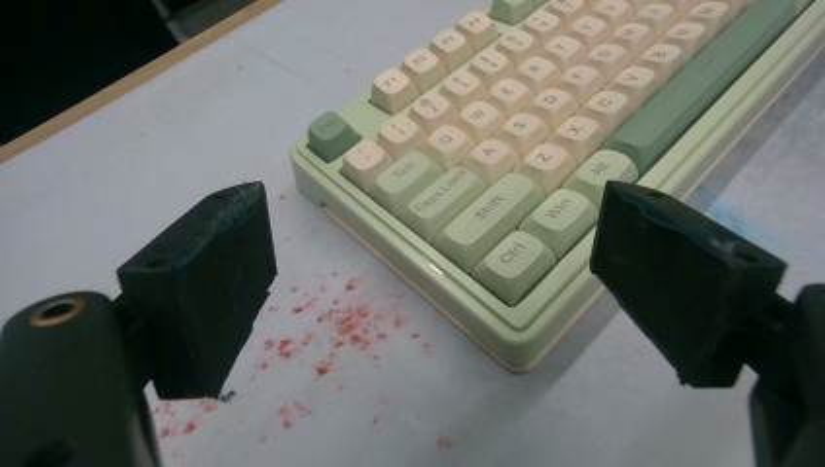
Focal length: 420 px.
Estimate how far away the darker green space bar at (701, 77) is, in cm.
17.0
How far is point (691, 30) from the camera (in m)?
0.180
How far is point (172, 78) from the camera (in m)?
0.351
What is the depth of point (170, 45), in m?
1.444
